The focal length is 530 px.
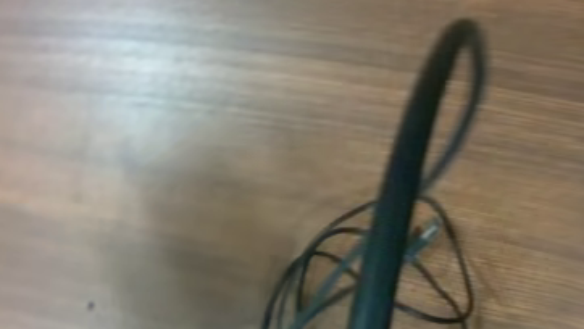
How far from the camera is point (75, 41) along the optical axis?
0.437 metres

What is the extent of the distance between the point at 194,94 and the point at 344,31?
4.82 inches

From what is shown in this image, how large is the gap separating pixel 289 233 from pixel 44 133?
0.728 feet

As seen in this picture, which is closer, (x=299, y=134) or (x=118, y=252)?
(x=299, y=134)

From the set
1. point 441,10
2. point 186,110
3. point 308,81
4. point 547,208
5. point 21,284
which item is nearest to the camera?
point 547,208

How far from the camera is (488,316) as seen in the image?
33.8 cm

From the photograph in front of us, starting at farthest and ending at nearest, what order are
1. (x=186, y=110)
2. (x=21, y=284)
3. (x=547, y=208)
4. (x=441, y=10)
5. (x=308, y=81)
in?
(x=21, y=284) > (x=186, y=110) > (x=308, y=81) > (x=441, y=10) > (x=547, y=208)

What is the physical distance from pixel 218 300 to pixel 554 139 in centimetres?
26.4

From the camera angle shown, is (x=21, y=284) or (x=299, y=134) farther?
(x=21, y=284)

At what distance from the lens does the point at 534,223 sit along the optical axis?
1.085 feet

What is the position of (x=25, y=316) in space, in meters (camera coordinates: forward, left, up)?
(0.446, 0.219, -0.126)

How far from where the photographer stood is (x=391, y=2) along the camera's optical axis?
0.363 metres

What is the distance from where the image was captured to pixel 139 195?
416 millimetres

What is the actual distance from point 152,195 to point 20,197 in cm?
12.2

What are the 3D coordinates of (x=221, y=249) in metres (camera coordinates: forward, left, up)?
(0.395, 0.051, -0.064)

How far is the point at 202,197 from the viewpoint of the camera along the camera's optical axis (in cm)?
40.1

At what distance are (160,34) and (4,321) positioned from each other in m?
0.273

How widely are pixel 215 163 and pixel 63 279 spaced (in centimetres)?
16.2

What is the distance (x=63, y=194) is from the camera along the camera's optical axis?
437 millimetres

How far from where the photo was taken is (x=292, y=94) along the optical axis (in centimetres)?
38.2

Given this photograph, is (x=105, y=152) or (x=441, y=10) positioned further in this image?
(x=105, y=152)

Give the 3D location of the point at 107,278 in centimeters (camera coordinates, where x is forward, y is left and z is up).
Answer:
(42.3, 14.5, -9.0)

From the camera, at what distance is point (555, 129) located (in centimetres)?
32.8
